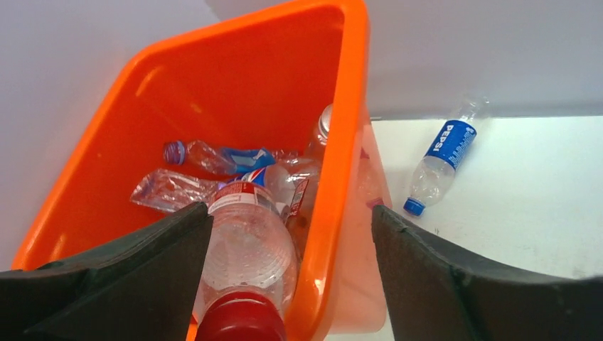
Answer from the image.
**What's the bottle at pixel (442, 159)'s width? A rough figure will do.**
5 cm

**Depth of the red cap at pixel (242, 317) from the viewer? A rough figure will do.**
10 cm

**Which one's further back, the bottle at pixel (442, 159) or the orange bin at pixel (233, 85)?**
the bottle

